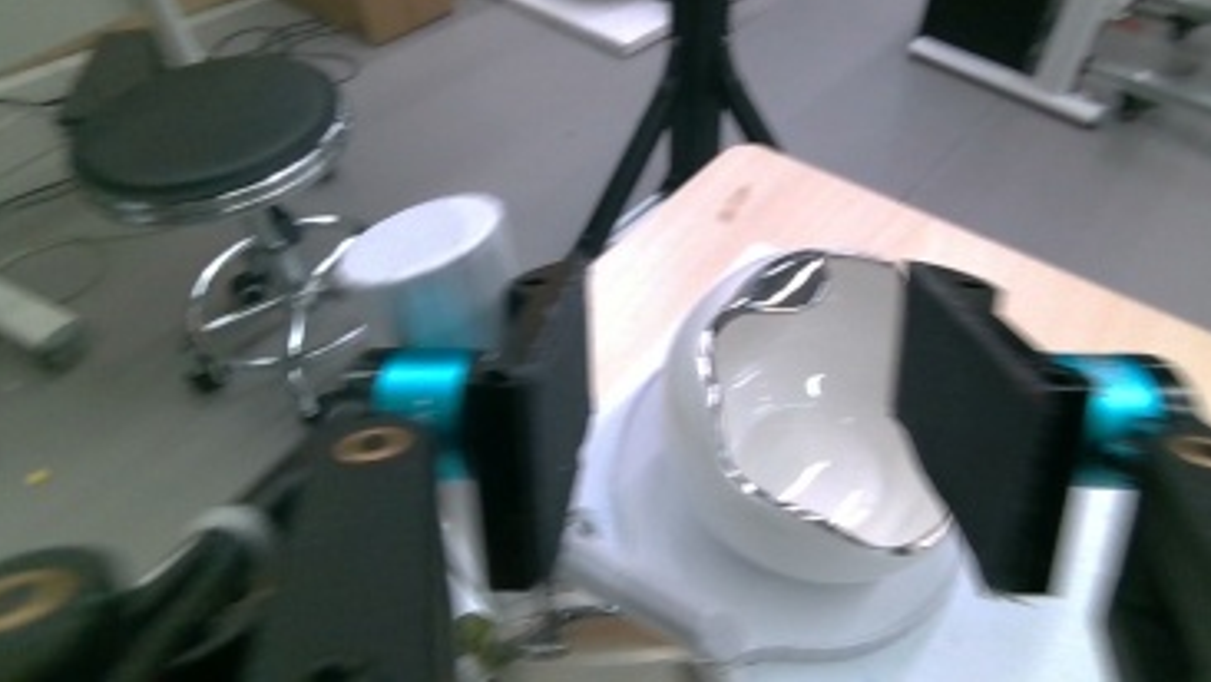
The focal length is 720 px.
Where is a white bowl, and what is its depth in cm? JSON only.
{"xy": [779, 342], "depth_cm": 32.8}
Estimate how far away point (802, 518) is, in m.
0.239
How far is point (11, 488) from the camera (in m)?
1.019
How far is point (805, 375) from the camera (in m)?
0.332
